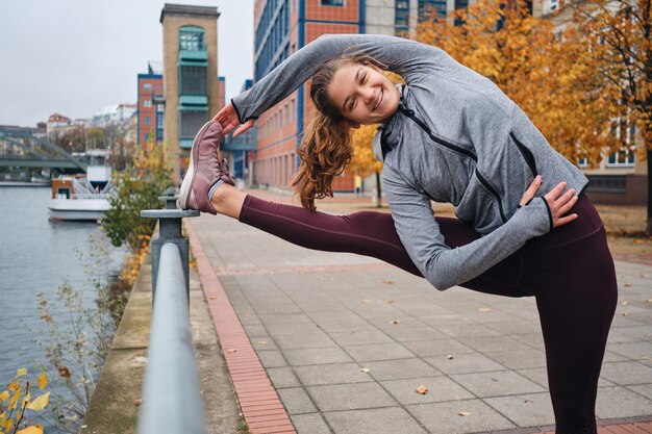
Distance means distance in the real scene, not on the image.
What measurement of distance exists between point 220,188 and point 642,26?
13.3 meters

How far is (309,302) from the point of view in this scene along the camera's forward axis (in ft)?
24.6

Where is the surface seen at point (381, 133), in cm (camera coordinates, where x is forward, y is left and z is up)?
(259, -21, 31)

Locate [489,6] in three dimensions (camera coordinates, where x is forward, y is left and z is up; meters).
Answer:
(19.23, -4.51, 5.82)

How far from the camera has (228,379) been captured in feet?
14.3

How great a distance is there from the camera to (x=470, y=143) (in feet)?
7.72

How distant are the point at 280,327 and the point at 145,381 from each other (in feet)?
17.4

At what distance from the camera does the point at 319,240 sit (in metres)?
2.61

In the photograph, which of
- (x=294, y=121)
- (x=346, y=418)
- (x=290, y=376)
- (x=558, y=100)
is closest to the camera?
(x=346, y=418)

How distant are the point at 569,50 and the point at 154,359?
50.1 feet

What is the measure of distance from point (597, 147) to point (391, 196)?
12.7 m

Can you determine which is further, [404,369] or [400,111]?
[404,369]

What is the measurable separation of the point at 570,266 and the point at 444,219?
499 millimetres

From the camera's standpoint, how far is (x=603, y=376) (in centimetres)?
450

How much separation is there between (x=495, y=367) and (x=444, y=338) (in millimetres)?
950

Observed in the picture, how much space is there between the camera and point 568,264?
2.34 meters

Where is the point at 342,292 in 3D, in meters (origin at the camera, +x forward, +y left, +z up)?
(8.15, -0.19, -0.89)

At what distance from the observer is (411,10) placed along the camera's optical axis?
41.1 m

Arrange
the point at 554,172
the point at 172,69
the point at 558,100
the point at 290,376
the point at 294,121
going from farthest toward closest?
the point at 172,69 → the point at 294,121 → the point at 558,100 → the point at 290,376 → the point at 554,172

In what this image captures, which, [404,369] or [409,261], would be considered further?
[404,369]

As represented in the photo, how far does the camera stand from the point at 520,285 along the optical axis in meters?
2.49

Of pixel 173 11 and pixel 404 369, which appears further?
pixel 173 11

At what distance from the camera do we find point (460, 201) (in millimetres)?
2457
